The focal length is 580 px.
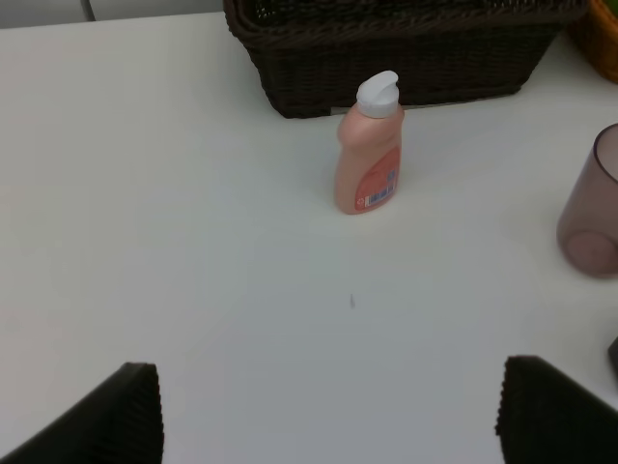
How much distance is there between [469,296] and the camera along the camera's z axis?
0.42 metres

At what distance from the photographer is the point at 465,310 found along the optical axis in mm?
415

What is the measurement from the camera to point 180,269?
1.435ft

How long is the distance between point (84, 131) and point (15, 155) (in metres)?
0.06

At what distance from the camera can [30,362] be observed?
0.39m

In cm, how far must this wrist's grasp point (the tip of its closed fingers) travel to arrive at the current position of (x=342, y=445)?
25.3

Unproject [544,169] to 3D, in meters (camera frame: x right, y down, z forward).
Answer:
(0.194, -0.056, 0.498)

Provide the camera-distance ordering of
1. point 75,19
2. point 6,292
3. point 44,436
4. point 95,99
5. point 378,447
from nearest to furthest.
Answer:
point 44,436 < point 378,447 < point 6,292 < point 95,99 < point 75,19

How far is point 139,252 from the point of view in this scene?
0.45m

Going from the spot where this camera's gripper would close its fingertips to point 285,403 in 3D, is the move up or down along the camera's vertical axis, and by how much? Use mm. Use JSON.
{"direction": "down", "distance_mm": 77}

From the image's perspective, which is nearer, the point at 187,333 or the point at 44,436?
the point at 44,436

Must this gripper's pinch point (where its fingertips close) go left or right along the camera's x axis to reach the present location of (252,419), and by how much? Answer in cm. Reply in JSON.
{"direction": "left", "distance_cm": 4.2}

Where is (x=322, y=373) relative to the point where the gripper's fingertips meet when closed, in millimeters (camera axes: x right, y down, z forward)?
(2, 61, 262)

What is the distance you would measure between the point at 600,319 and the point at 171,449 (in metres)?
0.30

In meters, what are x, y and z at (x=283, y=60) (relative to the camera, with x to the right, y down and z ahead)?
(-0.024, -0.137, 0.460)

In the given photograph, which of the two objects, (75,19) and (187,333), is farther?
(75,19)

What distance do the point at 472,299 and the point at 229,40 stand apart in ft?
1.24

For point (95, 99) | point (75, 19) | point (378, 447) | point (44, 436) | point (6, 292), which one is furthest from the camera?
point (75, 19)

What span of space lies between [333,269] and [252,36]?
0.603 ft

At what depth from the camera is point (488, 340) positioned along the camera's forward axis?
1.314ft

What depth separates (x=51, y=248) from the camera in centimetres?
44.9

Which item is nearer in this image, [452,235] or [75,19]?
[452,235]

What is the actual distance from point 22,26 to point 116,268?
392 mm

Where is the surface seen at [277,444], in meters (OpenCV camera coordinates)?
(-0.022, 0.126, 0.357)

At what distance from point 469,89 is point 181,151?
0.854ft

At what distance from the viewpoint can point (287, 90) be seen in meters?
0.50

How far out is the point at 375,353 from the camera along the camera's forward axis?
15.56 inches
